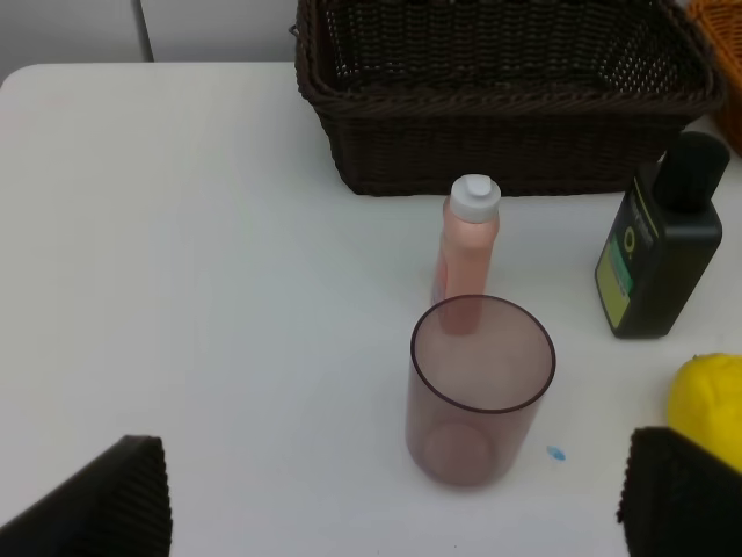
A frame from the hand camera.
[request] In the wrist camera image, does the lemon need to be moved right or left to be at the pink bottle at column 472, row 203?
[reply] left
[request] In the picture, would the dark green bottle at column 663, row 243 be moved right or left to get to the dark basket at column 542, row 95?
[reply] left
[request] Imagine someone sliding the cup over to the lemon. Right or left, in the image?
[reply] right
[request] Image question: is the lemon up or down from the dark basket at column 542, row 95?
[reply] down
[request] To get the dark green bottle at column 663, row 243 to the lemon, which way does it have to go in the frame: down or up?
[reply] down
